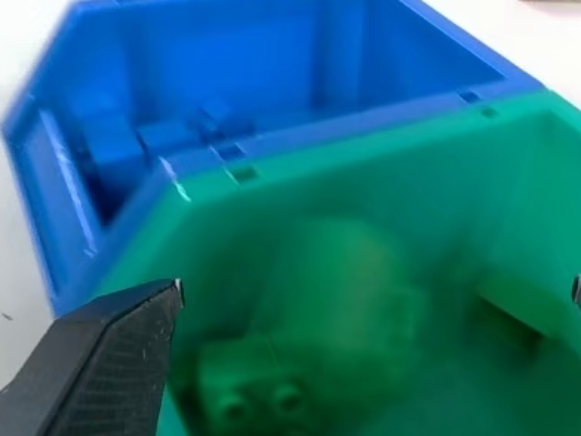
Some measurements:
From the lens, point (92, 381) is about 6.9 cm away.
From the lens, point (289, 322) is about 17.9 cm away.
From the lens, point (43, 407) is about 6.3 cm away.
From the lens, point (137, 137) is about 24.9 cm away.
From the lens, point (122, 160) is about 23.7 cm away.
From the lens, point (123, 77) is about 26.0 cm away.
